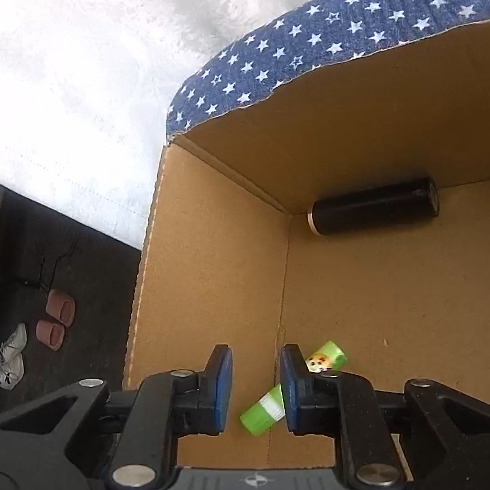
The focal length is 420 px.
Is the black cylinder's width bigger than 0.04 meters? Answer yes or no. No.
From the camera, how far is the black cylinder? 0.220 meters.
how far between the black cylinder at (375, 206) and the green tube at (263, 413) 0.127 meters.
Compute the depth of the green tube in camera coordinates. 0.213 meters.
